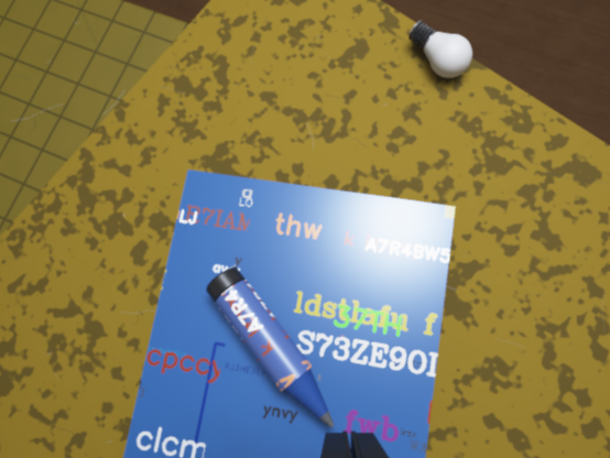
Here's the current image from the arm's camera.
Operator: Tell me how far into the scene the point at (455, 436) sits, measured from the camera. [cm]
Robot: 24.3 cm
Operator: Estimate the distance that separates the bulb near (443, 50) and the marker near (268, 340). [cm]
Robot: 17.8 cm
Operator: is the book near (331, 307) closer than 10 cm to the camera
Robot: No
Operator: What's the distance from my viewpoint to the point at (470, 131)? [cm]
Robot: 27.8 cm
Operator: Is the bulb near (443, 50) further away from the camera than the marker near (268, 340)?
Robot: Yes
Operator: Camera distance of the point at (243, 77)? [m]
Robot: 0.297 m
